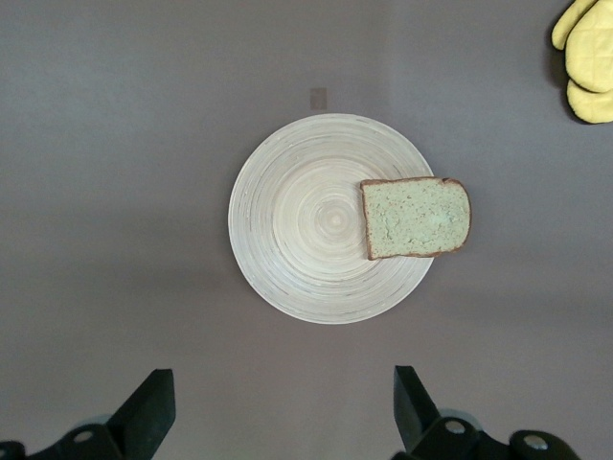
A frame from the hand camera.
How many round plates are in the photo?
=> There is one round plate.
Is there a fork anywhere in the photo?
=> No, there is no fork in the photo.
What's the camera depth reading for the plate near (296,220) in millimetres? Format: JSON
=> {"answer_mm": 551}
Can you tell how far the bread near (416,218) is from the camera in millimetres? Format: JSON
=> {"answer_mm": 509}
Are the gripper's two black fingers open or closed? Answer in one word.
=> Open
